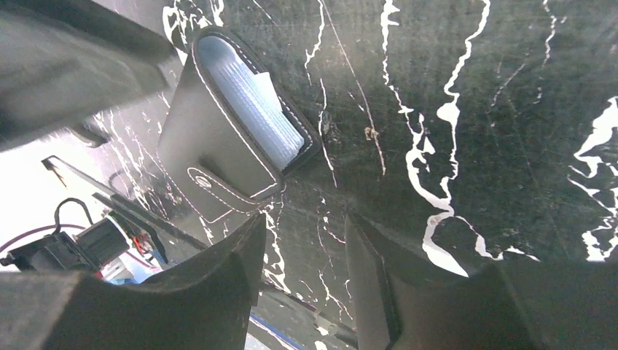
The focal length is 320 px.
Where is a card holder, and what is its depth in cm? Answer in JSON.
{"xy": [239, 136], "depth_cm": 13.4}
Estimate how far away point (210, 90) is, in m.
0.130
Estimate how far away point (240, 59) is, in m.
0.140
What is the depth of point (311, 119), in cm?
14.4
